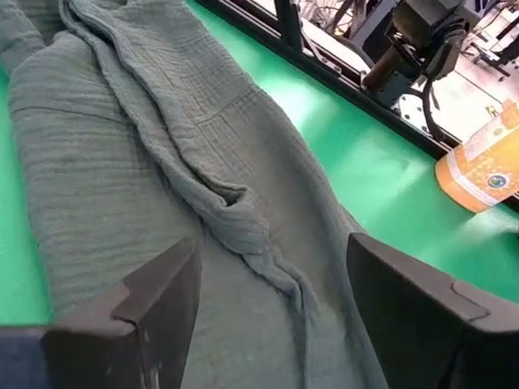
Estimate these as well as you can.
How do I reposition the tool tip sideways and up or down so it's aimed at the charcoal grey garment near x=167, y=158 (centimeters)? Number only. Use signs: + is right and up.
-5.5, +0.0

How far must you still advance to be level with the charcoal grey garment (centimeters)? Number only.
12.0

